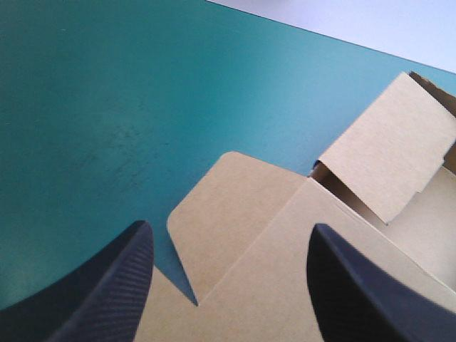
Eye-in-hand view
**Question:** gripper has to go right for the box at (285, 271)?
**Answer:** yes

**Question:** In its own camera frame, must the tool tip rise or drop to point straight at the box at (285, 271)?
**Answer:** down

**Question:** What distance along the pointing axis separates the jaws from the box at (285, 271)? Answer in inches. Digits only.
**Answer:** 7.4

